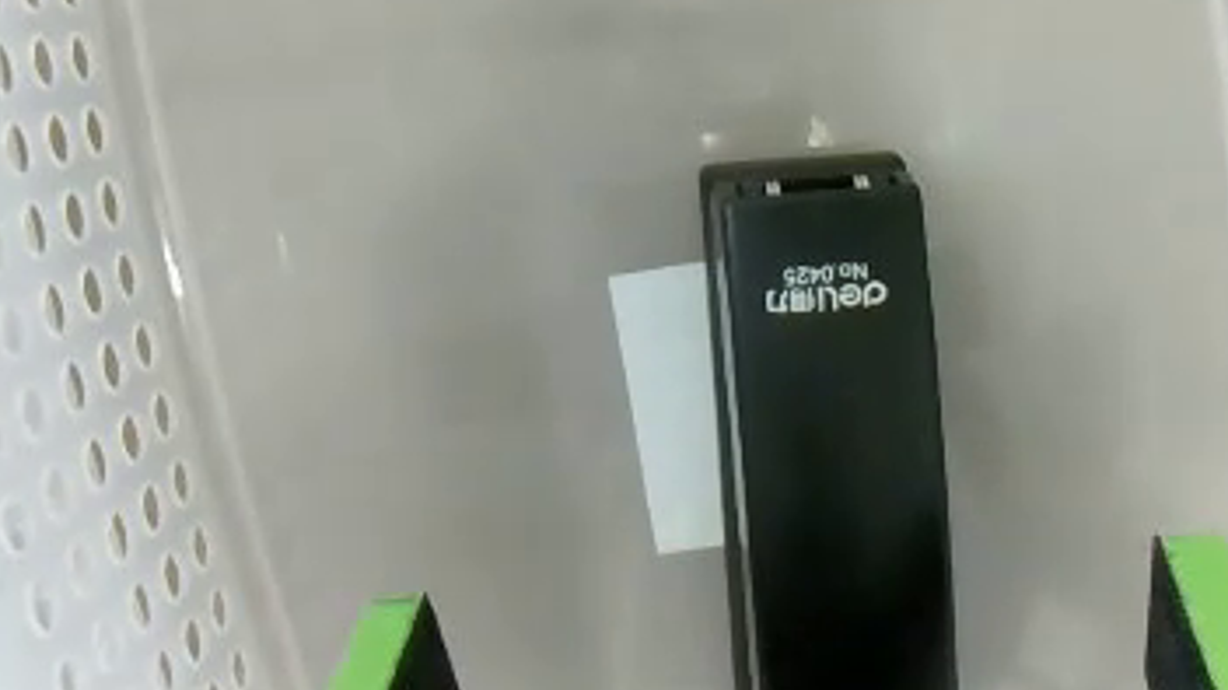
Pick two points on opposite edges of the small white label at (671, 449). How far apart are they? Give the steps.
Actual span ≈ 5.0 cm
Edge pixels: (656, 270), (680, 552)
Span in pixels = √((680 - 656)² + (552 - 270)²) = 283 px
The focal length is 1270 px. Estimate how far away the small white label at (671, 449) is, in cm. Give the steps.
Depth = focal length · actual span / span in pixels = 1270 · 5.0 / 283 = 22.4 cm
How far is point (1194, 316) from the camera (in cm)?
20.8
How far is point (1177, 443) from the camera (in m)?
0.212
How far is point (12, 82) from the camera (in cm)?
16.8
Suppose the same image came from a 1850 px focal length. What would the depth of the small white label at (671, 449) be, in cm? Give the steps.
Depth = focal length · actual span / span in pixels = 1850 · 5.0 / 283 = 32.7 cm
